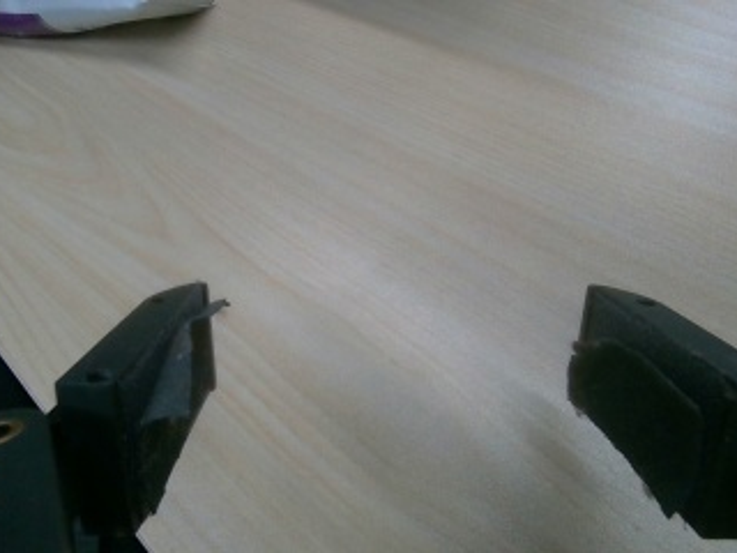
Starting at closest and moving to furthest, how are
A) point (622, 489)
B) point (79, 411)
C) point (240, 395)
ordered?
point (79, 411)
point (622, 489)
point (240, 395)

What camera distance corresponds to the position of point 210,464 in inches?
5.09

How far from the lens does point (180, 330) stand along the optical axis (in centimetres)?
7.8

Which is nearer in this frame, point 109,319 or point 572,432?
point 572,432

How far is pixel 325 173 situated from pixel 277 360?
0.07m

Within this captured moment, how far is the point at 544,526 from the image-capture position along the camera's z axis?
0.11 metres

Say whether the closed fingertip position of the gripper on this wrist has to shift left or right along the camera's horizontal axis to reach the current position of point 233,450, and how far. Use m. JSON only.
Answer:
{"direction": "left", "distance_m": 0.039}

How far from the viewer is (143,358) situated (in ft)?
0.21

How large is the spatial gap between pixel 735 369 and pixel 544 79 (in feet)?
0.47

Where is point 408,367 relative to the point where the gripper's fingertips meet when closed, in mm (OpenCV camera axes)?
(7, 18, 23)

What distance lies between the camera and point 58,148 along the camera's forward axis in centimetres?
20.1

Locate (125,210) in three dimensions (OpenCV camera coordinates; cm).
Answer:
(-8.9, -2.4, 17.8)

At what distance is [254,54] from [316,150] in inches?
2.67

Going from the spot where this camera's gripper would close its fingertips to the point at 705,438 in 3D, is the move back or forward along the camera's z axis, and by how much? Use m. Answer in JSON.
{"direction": "back", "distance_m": 0.045}

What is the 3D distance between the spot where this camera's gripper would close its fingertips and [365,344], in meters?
0.03

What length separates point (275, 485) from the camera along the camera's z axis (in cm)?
12.5

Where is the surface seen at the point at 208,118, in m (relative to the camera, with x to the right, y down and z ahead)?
(-0.064, -0.063, 0.197)

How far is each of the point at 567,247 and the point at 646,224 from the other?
0.077 feet

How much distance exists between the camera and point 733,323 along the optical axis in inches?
5.11

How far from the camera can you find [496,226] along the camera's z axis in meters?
0.15

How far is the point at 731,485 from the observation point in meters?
0.07

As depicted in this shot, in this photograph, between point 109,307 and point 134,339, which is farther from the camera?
point 109,307

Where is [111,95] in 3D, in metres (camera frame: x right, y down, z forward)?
(-0.112, -0.079, 0.213)

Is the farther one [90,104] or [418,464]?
[90,104]

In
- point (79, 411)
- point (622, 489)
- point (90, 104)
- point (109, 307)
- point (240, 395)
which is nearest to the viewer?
point (79, 411)

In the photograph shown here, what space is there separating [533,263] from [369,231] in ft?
0.16
